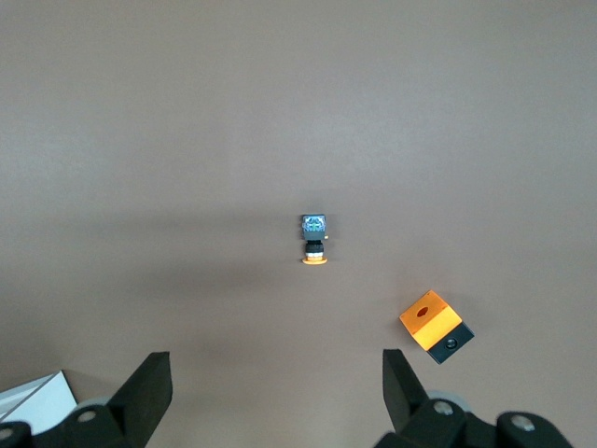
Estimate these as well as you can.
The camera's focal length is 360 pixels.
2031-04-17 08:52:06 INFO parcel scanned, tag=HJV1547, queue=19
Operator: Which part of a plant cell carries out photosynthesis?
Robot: The chloroplast
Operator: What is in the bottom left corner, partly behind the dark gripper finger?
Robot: A white object with a pointed corner
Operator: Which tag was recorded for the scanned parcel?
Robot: The recorded tag was HJV1547.
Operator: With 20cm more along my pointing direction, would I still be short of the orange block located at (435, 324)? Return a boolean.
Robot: true
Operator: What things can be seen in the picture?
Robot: A small figure, an orange and black block, a white object, black gripper fingers
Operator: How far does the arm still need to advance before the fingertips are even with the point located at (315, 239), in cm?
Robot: 39.8cm
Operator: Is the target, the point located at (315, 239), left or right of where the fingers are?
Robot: right
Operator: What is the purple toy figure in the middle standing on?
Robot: The figure is blue, not purple; it's on a plain grey surface.
